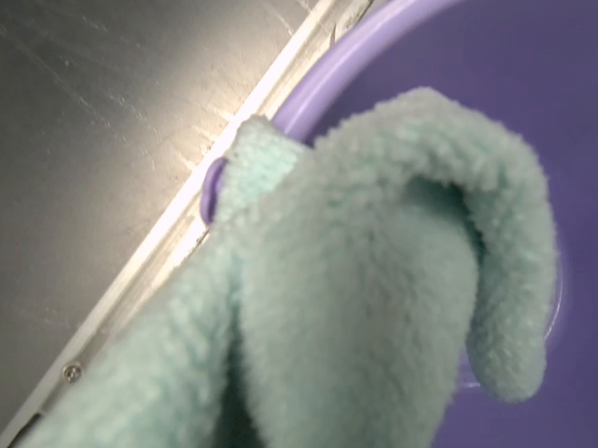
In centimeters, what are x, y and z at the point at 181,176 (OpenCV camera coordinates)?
(-8.0, -3.2, 25.3)

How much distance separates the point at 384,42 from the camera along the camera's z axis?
0.076m

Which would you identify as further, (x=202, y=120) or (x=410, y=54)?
(x=202, y=120)

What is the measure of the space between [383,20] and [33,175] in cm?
25.3

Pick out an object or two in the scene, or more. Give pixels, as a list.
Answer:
- pale mint cloth [355, 294]

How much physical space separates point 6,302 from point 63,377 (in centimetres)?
5.7

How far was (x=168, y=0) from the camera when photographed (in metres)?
0.241

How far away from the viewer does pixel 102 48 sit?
24.0 centimetres

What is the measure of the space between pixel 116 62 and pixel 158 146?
0.057 meters

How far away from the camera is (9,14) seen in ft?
0.779

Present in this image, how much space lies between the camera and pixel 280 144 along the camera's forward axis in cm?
7.4

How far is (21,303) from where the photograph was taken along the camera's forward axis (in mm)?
253

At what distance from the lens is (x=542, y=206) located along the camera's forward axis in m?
0.059

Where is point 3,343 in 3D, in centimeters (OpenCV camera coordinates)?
(-18.5, 7.0, 25.5)

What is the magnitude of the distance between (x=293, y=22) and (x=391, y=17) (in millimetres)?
197

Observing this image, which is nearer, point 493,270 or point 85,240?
point 493,270

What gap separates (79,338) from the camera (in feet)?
0.832
